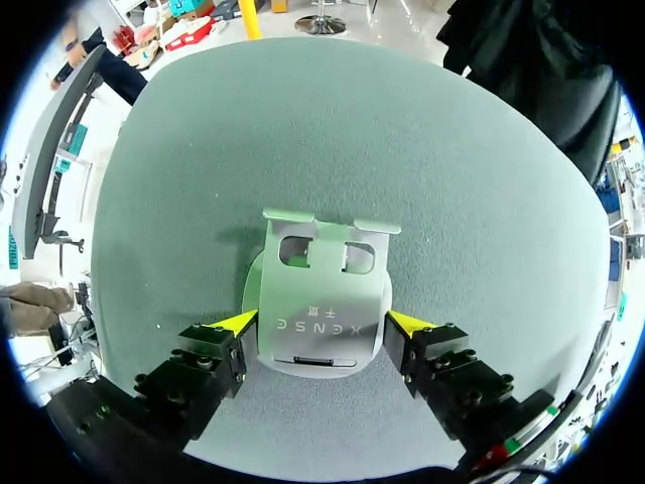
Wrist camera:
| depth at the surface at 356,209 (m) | 0.118 |
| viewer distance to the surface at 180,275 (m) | 0.109 |
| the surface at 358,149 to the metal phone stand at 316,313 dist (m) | 0.095 |
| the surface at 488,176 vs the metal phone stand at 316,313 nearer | metal phone stand at 316,313 |
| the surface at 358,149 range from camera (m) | 0.120 |
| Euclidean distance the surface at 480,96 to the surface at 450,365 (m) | 0.228 |
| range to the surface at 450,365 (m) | 0.055 |
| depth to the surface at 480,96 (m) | 0.132 |
